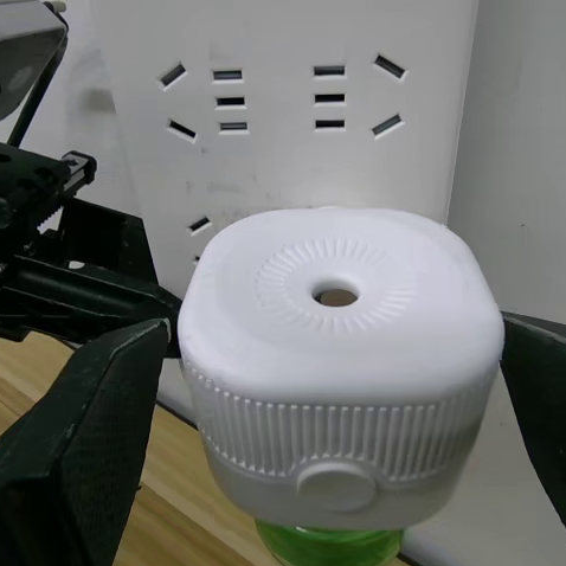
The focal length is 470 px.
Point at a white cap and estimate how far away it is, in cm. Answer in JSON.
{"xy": [341, 330], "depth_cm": 7.7}
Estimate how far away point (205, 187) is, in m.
0.12
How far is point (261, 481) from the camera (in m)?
0.08
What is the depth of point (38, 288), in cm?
13.6
